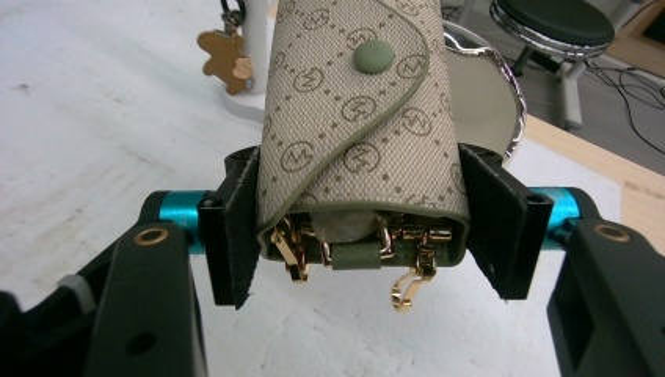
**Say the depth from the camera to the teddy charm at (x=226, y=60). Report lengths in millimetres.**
271

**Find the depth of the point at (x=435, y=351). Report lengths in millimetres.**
204

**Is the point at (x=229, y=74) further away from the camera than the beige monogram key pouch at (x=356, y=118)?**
yep

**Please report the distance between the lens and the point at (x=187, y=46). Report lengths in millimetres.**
351

